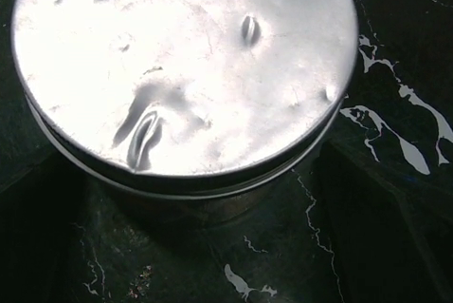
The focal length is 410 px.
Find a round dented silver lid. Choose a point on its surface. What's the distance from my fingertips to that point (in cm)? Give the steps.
Where the fingertips would meet: at (199, 149), depth ≈ 14.9 cm
Round dented silver lid: at (187, 29), depth ≈ 9.4 cm
Forward = object depth - fingertip depth = 9.4 - 14.9 = -5.5 cm
Right of the fingertips ≈ -0.2 cm
Down from the fingertips ≈ -3.4 cm
Distance = √(forward² + right² + down²) = √((-5.5)² + (-0.2)² + (-3.4)²) = 6.5 cm
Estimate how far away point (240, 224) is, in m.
0.142
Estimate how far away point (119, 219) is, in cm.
14.2
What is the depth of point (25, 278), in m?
0.103
